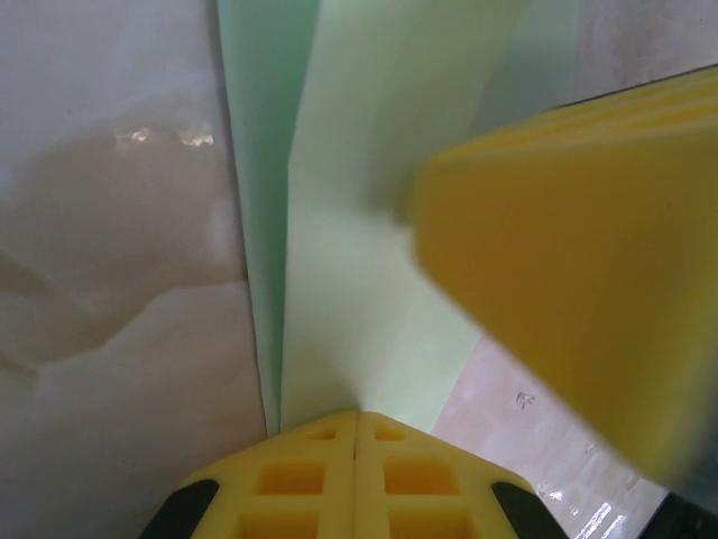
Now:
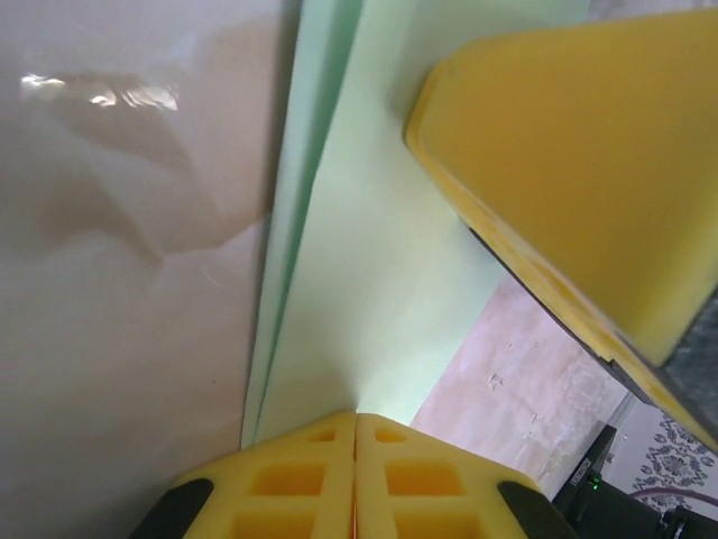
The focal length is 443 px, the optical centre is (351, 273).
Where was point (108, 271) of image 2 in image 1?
out of view
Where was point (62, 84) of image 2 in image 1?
out of view
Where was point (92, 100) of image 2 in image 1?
out of view
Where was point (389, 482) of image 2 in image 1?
on the gripper
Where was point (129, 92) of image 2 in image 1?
out of view
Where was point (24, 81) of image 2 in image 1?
out of view
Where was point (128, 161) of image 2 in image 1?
out of view
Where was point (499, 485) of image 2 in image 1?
on the gripper
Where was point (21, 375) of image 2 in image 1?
out of view
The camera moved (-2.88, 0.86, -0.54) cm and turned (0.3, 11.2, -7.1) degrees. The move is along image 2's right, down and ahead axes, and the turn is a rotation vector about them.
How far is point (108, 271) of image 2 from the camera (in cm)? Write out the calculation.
Same point in image 1: out of view, so can't triangulate
Depth ≈ 4.8 cm
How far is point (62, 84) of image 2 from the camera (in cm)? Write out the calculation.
Same point in image 1: out of view, so can't triangulate
Depth ≈ 4.0 cm
